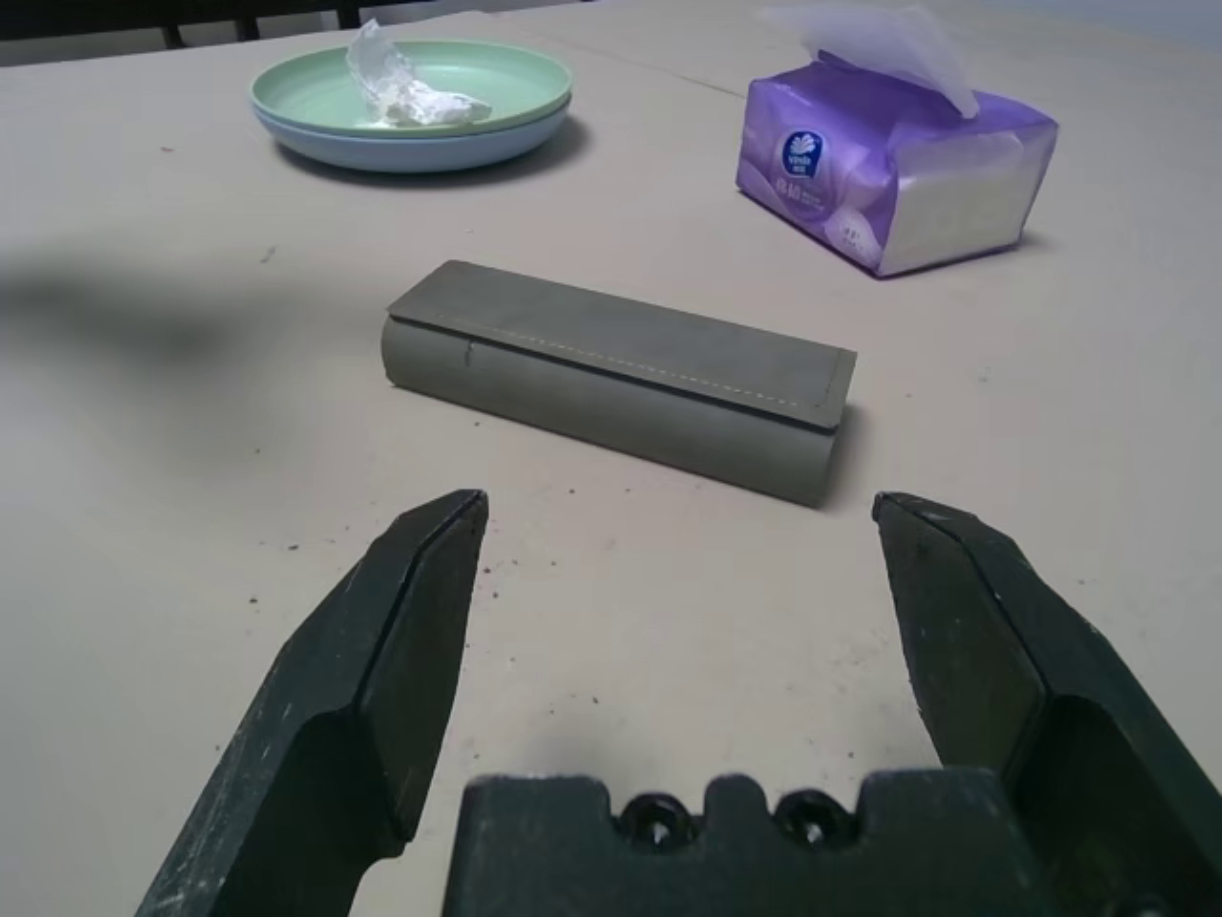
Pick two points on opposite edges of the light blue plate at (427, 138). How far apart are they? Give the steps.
Real span ~ 14.8 cm
Endpoints: (278, 141), (547, 137)
Span in pixels = sqrt((547 - 278)**2 + (141 - 137)**2) = 269 px
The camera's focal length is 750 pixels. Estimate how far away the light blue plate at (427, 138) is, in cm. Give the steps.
Distance = focal length * real span / span in pixels = 750 * 14.8 / 269 = 41.3 cm
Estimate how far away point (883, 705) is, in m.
0.170
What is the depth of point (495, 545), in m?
0.201
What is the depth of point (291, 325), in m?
0.282
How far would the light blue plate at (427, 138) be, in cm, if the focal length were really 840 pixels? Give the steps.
Distance = focal length * real span / span in pixels = 840 * 14.8 / 269 = 46.2 cm
